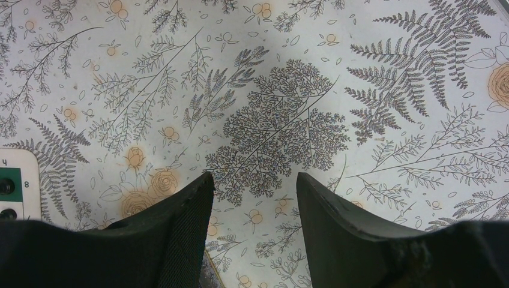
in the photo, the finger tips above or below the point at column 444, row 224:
above
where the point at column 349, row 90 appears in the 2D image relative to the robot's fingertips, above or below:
above
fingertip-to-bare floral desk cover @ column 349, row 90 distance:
14.0 centimeters
